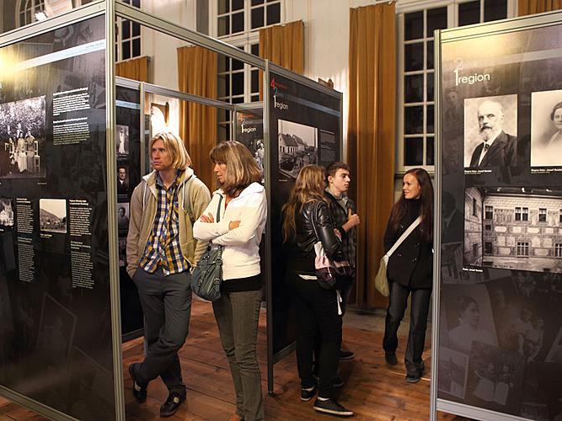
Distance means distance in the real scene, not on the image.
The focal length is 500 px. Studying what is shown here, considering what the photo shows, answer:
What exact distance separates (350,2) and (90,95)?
4266mm

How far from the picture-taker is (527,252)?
8.20ft

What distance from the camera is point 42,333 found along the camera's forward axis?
295cm

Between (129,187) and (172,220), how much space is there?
144cm

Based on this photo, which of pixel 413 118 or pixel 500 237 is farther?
pixel 413 118

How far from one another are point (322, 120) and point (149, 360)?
2.46 meters

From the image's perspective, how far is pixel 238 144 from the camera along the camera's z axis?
2.79 meters

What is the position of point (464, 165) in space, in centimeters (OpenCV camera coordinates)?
(97, -24, 263)

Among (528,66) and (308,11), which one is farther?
(308,11)

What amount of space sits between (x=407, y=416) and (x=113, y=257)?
6.99 feet

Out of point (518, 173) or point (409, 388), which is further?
point (409, 388)

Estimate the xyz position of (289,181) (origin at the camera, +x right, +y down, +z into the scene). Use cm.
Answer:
(6, -22, 379)

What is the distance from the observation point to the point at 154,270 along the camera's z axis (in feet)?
9.78

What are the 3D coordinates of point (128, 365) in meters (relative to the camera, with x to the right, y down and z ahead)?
(-1.31, 1.33, 4.33)

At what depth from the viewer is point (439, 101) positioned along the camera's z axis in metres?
2.67

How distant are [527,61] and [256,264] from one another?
173cm

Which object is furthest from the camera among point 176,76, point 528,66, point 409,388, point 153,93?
point 176,76

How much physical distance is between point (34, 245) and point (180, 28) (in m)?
1.52

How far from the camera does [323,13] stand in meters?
6.12

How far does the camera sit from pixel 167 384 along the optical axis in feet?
11.2

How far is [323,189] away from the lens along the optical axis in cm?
329

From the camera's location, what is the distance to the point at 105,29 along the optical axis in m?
2.41

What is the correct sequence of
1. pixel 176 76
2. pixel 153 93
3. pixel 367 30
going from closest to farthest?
pixel 153 93, pixel 367 30, pixel 176 76
